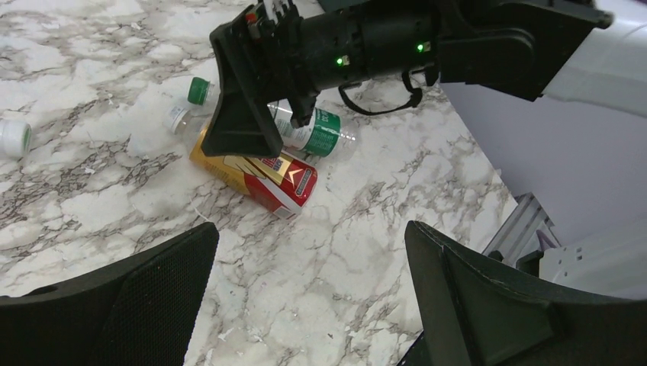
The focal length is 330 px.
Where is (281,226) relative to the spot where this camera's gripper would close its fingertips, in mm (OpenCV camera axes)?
(-51, 33, 279)

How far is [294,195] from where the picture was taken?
379 mm

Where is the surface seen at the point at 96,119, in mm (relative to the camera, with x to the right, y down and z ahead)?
(-255, -75, 362)

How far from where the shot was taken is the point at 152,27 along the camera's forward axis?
0.433 metres

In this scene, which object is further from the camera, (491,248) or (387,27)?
(491,248)

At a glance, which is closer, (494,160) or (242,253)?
(242,253)

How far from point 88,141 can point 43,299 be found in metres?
0.359

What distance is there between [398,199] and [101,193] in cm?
40.6

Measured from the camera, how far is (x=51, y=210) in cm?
31.6

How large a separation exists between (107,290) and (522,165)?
810 mm

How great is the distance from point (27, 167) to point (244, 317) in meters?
0.263

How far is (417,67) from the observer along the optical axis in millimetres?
243

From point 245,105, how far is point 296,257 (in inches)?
8.99

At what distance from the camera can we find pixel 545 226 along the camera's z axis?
2.402 ft

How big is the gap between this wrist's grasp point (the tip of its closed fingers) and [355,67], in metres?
0.147

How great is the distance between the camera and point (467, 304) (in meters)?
0.090

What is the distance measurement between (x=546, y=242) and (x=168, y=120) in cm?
76.7

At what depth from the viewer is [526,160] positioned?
2.334 feet

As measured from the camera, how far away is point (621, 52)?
18.8cm

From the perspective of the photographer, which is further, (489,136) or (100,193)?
(489,136)

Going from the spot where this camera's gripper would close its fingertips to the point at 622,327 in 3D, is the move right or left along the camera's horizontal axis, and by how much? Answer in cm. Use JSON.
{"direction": "right", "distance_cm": 5.0}

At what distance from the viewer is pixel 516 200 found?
2.400 feet

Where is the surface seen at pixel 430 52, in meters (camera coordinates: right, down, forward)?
(0.072, -0.093, 0.229)

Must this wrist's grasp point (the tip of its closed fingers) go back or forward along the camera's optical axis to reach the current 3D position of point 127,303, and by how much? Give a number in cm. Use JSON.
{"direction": "back", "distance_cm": 7.0}

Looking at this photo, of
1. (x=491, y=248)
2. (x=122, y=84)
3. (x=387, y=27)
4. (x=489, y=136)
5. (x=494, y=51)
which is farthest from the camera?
(x=489, y=136)

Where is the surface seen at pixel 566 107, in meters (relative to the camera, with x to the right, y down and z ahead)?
(0.453, -0.150, 0.618)

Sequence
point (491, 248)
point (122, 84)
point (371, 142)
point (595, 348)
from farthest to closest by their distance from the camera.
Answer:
point (491, 248) → point (371, 142) → point (122, 84) → point (595, 348)
